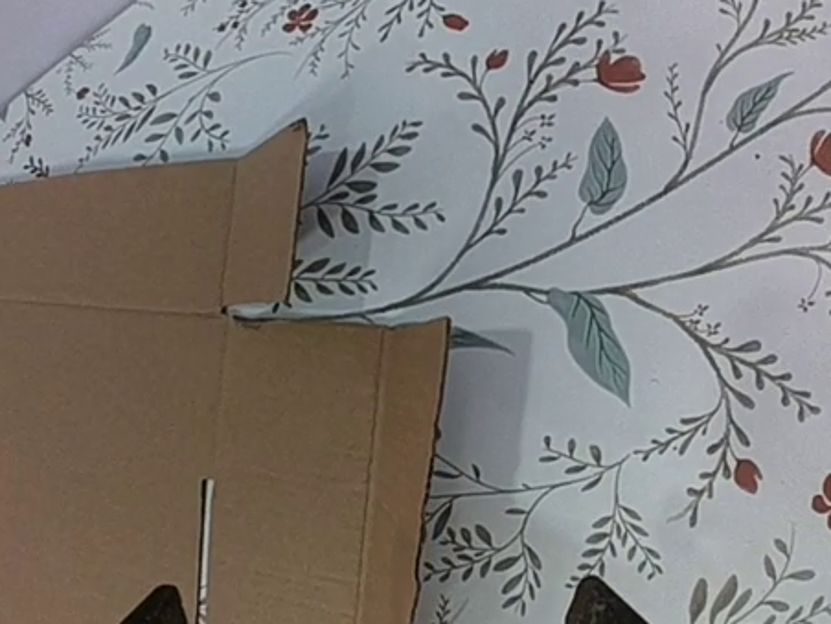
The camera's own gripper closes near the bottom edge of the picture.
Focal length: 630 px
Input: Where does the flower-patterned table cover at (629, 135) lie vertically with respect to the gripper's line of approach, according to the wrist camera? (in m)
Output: 0.056 up
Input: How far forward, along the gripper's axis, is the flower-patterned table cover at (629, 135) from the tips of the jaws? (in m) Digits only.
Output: 0.123
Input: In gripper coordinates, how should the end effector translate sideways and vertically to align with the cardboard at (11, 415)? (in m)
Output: 0.171 left, 0.076 down
